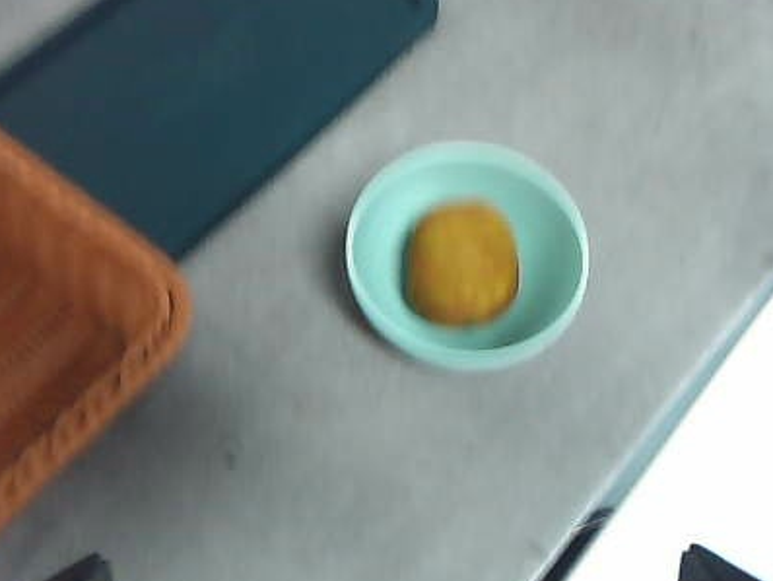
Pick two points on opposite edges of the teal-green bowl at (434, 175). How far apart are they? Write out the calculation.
Physical size ≈ 12.1 cm
Opposite edges: (467, 142), (467, 370)
Size in pixels = 370 - 142 = 228 px
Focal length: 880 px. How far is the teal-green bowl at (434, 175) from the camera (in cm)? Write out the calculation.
Distance from the camera = focal length * physical size / size in pixels = 880 * 12.1 / 228 = 46.7 cm
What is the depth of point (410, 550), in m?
0.431
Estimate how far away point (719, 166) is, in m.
0.526
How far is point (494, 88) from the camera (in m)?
0.538
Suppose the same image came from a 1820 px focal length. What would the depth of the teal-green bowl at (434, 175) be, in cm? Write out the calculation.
Distance from the camera = focal length * physical size / size in pixels = 1820 * 12.1 / 228 = 96.6 cm
